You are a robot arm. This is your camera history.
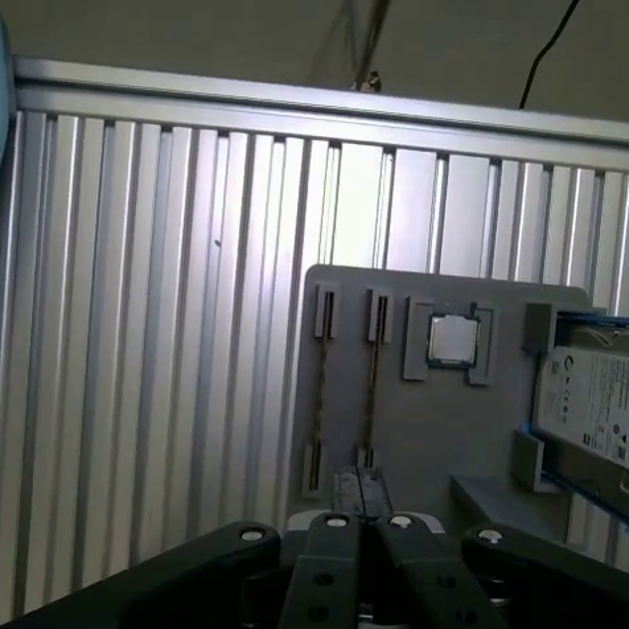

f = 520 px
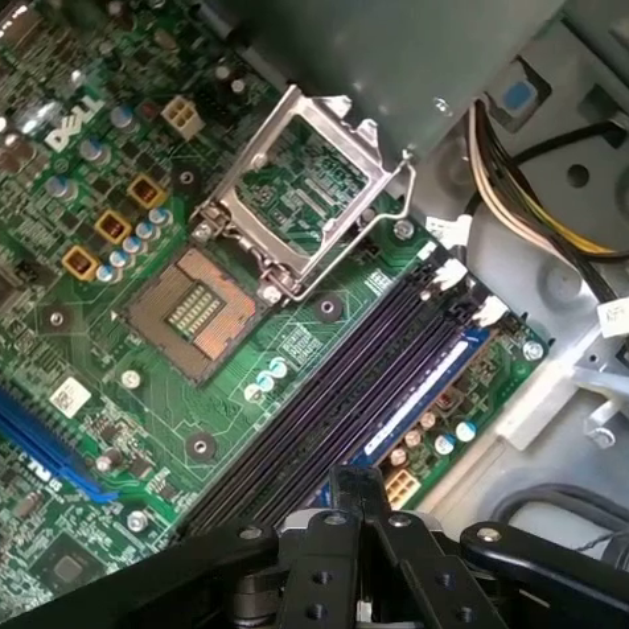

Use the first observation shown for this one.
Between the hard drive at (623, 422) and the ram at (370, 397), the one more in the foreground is the hard drive.
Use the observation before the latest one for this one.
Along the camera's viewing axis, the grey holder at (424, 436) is 15 in out.
